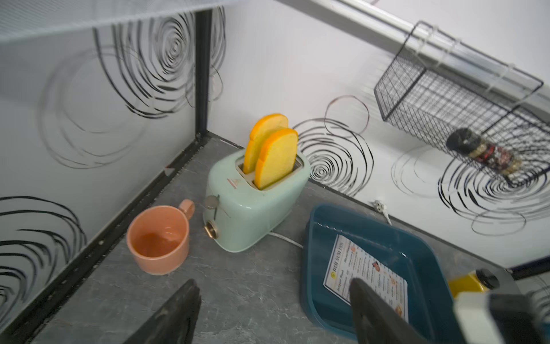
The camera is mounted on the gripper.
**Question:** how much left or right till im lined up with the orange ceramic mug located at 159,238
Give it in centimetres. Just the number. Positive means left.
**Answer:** 22.2

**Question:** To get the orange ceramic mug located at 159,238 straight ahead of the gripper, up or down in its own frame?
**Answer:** down

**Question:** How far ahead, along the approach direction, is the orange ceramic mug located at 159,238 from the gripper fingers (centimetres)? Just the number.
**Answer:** 21.9

